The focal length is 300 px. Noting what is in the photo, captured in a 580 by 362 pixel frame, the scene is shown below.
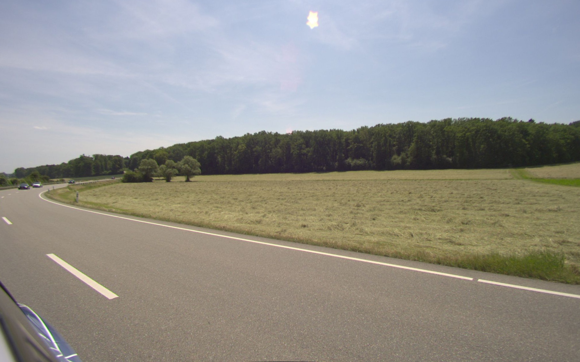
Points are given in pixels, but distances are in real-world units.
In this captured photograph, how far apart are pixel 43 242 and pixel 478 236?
14219 millimetres

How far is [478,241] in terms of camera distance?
35.8 feet

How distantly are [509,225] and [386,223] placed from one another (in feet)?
17.2

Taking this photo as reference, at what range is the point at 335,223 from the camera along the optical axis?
16.5 metres

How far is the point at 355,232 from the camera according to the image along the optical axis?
44.7 feet

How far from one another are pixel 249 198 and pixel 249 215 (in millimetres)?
18457

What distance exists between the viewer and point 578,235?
37.4 ft

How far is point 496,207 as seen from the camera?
772 inches

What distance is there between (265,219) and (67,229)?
1060cm

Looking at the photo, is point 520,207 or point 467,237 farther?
point 520,207

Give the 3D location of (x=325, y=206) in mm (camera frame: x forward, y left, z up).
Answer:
(24686, -3297, -2137)

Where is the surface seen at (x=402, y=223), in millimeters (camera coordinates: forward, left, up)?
(15859, -6160, -2255)

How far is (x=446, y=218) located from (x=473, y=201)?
11575 mm

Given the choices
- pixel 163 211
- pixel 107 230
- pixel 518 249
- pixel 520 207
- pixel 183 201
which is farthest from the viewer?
pixel 183 201

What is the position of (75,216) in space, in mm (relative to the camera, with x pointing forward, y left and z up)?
(16009, 11181, -1862)

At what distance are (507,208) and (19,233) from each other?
1028 inches

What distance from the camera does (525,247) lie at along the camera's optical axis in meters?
9.75

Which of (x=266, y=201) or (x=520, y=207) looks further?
(x=266, y=201)

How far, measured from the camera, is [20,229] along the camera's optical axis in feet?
36.2

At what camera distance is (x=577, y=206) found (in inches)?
749

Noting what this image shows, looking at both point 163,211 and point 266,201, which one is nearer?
point 163,211

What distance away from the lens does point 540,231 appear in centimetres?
1231

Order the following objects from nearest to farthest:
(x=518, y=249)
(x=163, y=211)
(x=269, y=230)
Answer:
1. (x=518, y=249)
2. (x=269, y=230)
3. (x=163, y=211)
